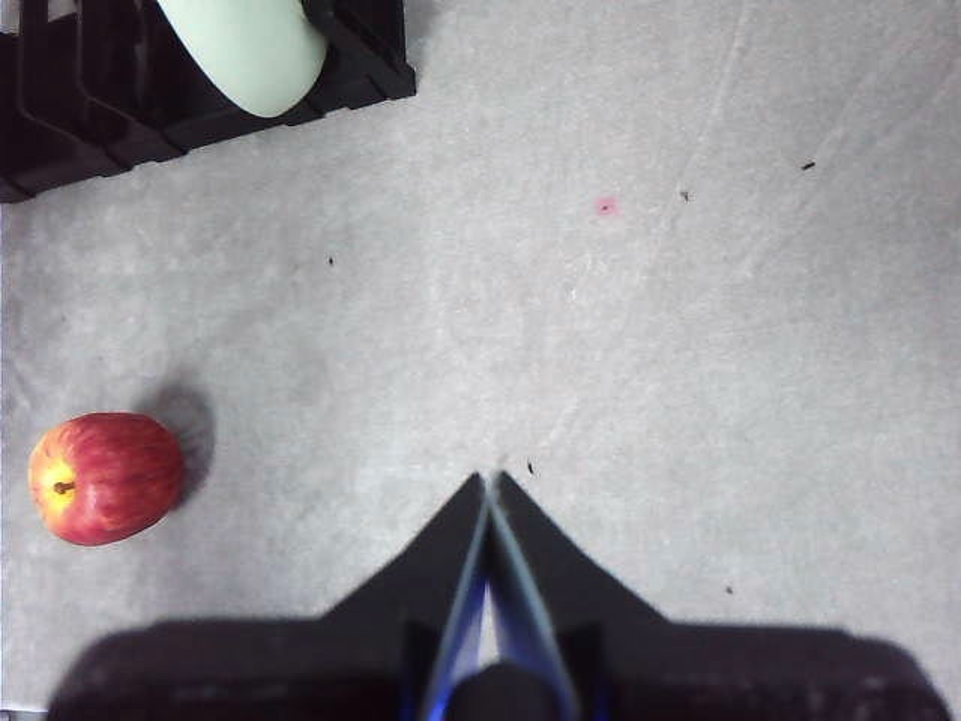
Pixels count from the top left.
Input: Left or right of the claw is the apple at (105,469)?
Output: Left
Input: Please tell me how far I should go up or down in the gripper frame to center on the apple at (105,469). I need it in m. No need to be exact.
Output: Down by 0.11 metres
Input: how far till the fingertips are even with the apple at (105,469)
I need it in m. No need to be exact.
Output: Approximately 0.20 metres
